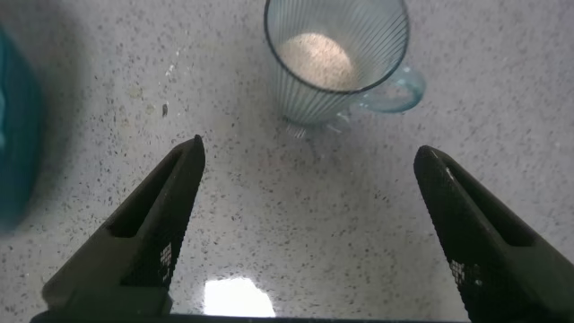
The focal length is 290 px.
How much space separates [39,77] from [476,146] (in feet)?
1.32

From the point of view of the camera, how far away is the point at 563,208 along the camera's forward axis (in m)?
0.28

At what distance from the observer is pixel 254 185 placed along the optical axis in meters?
0.26

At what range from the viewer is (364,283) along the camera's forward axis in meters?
0.26

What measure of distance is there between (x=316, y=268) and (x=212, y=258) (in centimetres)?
9.0

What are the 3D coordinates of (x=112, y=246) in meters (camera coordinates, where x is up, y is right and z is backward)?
(-0.020, -0.043, -0.072)

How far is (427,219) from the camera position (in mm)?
269

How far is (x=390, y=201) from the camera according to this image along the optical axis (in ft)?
0.88

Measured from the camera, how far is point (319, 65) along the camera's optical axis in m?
0.27

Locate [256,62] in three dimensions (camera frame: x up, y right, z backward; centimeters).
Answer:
(9.4, -2.6, -26.8)

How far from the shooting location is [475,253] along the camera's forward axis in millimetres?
83

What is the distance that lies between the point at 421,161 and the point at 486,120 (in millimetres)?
223

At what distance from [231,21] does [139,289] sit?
0.857 ft

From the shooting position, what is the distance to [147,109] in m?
0.25

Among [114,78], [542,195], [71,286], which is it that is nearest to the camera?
[71,286]

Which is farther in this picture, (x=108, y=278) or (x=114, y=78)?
(x=114, y=78)

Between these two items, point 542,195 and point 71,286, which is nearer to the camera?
point 71,286
